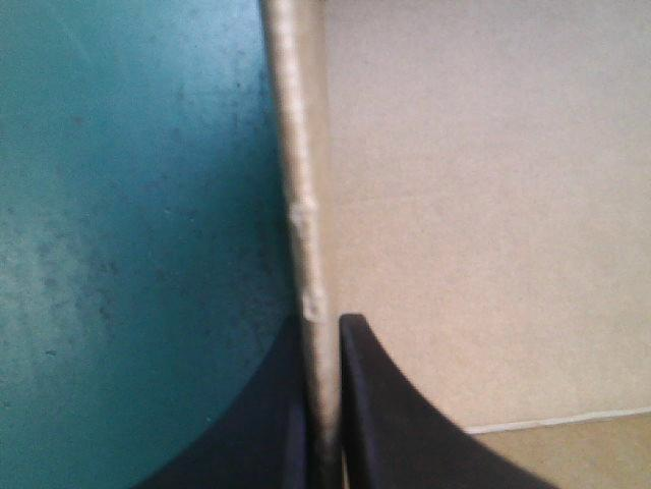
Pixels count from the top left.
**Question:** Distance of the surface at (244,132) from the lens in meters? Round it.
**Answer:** 0.20

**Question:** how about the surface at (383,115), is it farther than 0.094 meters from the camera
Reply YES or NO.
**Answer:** YES

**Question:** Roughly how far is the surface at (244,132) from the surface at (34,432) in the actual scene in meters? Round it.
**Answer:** 0.15

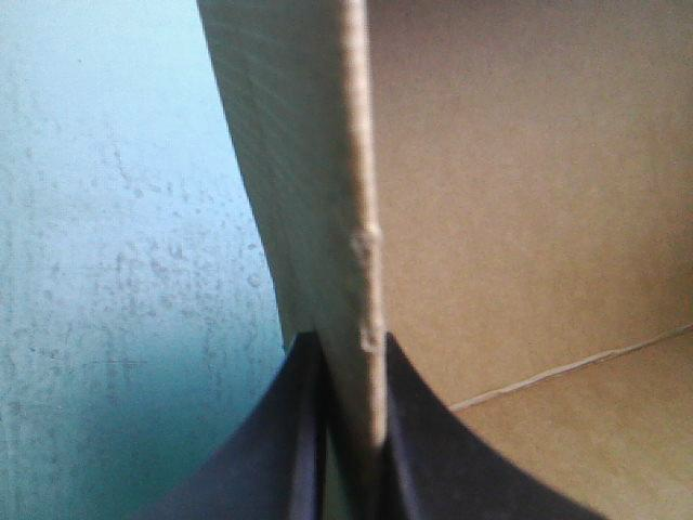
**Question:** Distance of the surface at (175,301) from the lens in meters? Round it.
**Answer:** 0.32

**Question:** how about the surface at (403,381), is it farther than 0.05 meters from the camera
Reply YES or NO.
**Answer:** YES

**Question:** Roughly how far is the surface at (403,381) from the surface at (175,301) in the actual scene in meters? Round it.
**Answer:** 0.25

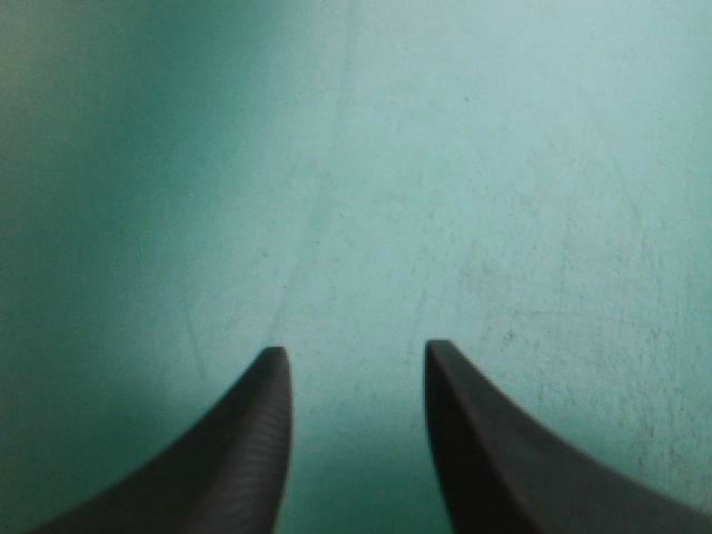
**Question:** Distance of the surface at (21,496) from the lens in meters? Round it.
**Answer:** 0.19

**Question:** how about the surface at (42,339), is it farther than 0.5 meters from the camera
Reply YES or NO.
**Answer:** NO

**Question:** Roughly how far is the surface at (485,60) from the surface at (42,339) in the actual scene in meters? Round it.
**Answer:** 0.30

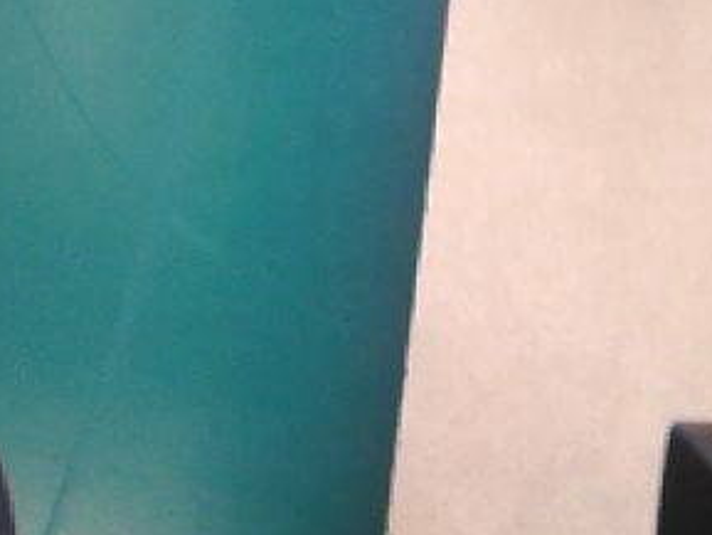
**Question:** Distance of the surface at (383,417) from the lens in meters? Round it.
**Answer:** 0.28

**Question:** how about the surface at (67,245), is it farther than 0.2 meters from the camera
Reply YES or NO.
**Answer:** YES

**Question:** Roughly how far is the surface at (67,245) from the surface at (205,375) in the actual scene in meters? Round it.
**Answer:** 0.05

